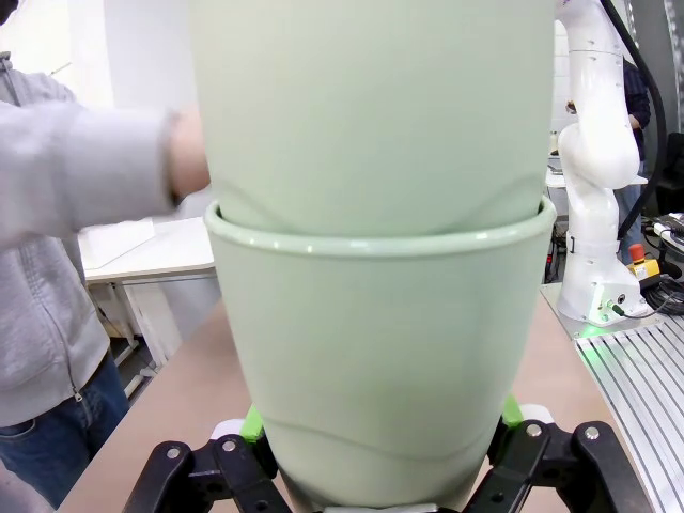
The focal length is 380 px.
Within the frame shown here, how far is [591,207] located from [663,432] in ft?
1.424

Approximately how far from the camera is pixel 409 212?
6.0 centimetres

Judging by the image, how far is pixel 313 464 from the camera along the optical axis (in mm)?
91

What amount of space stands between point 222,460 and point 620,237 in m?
0.838

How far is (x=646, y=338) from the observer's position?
2.015 feet

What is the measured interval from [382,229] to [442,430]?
0.050 m

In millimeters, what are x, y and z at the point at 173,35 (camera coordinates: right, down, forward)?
(-1128, -1540, 1952)

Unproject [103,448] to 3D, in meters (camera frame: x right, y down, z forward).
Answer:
(-0.315, 0.218, 0.388)

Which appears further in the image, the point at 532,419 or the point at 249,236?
the point at 532,419

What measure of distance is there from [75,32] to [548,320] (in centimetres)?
234.2

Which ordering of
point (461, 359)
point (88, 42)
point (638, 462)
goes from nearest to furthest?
point (461, 359)
point (638, 462)
point (88, 42)

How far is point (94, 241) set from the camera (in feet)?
3.744

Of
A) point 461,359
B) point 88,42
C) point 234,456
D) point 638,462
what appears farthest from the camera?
point 88,42

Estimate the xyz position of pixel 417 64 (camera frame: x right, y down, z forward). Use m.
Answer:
(0.010, -0.031, 0.050)

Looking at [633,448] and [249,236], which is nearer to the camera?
[249,236]

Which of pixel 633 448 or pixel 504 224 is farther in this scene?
pixel 633 448

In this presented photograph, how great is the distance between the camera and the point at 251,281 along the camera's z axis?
2.76 inches

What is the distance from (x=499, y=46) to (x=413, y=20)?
0.015m

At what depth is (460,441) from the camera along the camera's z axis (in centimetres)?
8.7

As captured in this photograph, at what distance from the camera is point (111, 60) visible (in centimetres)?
144.3

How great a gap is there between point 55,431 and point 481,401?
2.052 feet

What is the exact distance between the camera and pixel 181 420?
0.439 meters

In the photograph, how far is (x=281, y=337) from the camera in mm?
74
